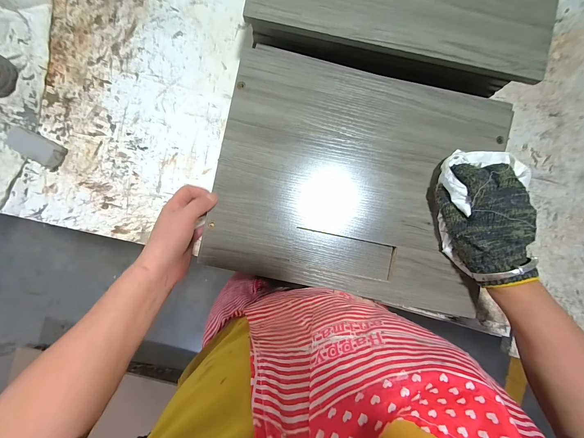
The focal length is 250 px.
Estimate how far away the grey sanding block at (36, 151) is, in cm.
37.6
